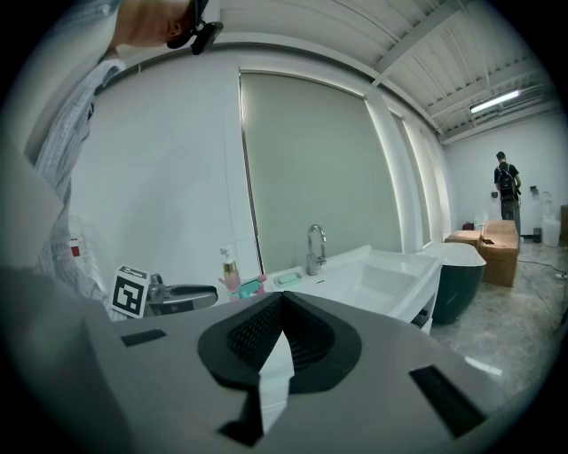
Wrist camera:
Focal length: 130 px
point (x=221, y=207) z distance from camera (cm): 61.1
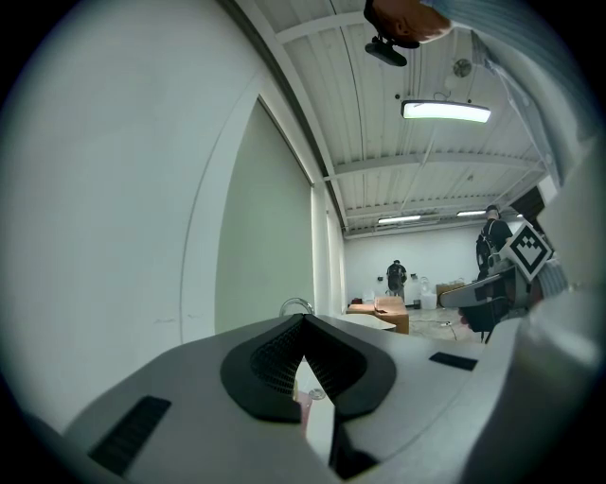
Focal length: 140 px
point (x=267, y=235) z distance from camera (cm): 92.1
